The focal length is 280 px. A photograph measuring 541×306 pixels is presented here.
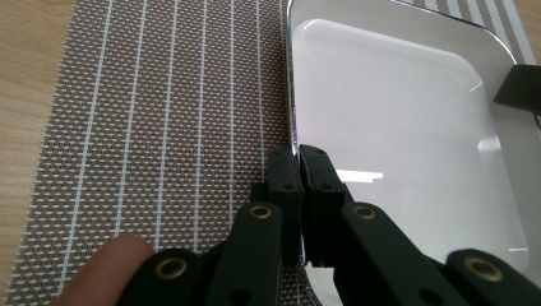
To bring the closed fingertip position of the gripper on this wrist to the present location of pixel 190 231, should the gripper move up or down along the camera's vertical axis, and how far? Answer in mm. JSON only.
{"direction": "down", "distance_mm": 20}

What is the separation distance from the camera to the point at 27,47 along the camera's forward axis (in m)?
0.098

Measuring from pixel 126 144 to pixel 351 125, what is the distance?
92 mm

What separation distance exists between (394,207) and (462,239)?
0.042 meters

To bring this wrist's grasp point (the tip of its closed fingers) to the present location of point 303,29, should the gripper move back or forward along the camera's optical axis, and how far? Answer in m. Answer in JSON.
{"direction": "forward", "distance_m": 0.019}

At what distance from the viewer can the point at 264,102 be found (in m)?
0.123

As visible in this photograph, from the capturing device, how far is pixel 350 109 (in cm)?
12.8

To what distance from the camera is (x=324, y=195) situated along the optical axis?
0.074 meters

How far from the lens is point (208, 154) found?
10.8 cm

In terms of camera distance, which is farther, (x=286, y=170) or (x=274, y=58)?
(x=274, y=58)

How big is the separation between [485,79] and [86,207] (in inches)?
8.78

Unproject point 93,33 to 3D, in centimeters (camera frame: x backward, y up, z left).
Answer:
(-10.7, 4.7, 6.9)

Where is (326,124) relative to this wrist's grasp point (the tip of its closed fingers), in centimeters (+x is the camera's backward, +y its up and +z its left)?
(-0.5, 2.0, -1.4)

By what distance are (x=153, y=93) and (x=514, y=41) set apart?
26.5cm

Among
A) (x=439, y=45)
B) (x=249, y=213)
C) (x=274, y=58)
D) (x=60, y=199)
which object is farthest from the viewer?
(x=439, y=45)

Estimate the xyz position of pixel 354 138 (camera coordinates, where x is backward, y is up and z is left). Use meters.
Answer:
(-0.123, 0.007, -0.037)

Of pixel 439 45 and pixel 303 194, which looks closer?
pixel 303 194

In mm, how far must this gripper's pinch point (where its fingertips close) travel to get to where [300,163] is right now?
21

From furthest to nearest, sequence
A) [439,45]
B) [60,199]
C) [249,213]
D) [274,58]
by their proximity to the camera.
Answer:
[439,45]
[274,58]
[60,199]
[249,213]

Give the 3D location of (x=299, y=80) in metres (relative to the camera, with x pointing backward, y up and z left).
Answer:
(-0.121, 0.032, -0.012)

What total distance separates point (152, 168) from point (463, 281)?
0.094 meters

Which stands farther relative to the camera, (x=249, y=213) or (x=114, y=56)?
(x=114, y=56)

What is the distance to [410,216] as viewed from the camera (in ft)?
0.398

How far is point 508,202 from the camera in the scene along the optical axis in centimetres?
15.5

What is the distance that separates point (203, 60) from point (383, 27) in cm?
10.2

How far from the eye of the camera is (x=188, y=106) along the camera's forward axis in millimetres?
111

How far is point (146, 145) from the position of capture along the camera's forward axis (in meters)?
0.101
